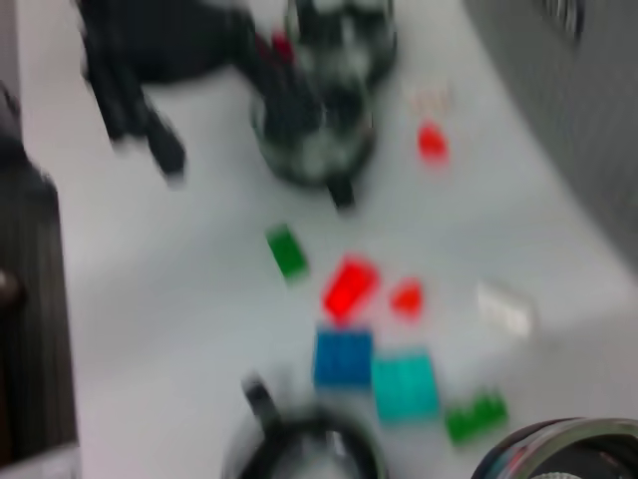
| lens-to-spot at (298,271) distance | 371 mm |
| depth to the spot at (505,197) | 372 mm |
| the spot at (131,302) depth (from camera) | 385 mm |
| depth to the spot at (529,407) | 312 mm |
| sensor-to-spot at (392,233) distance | 375 mm |
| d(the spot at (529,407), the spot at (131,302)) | 244 mm |
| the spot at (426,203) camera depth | 381 mm |
